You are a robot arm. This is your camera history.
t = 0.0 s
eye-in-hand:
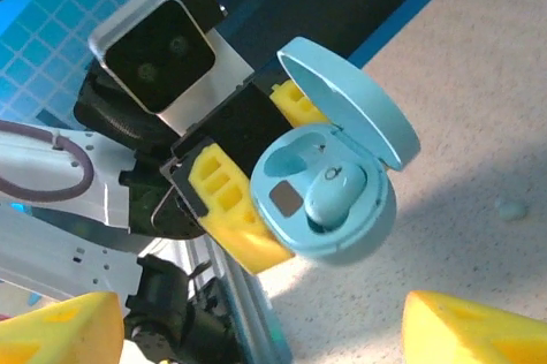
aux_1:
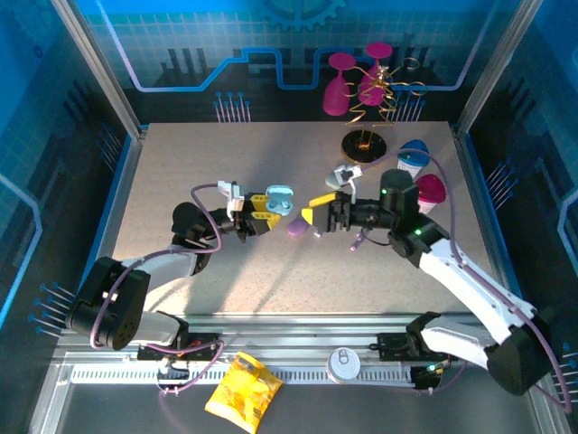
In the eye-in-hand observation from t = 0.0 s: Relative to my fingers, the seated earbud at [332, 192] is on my right.
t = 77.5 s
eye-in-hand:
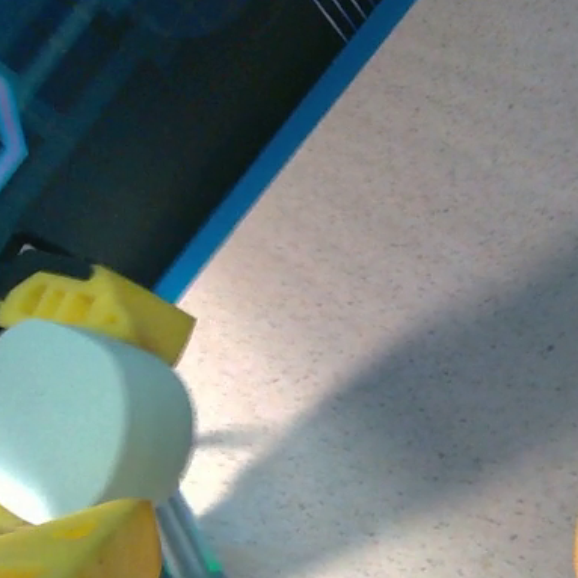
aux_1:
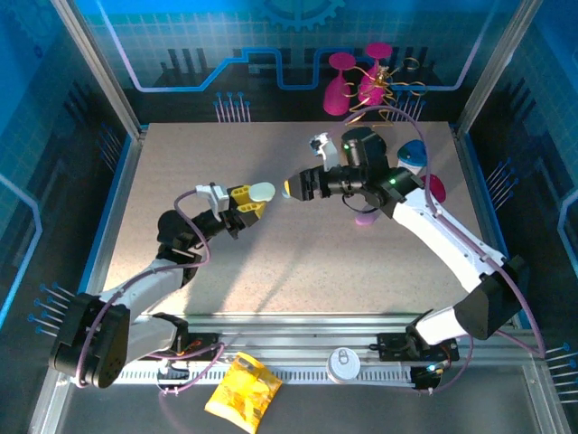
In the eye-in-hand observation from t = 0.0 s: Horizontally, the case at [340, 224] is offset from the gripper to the right.
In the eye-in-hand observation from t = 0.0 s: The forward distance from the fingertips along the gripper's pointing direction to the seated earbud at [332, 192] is 4.6 centimeters.
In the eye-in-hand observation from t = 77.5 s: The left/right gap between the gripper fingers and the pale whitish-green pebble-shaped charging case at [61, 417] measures 6.4 centimeters to the left.
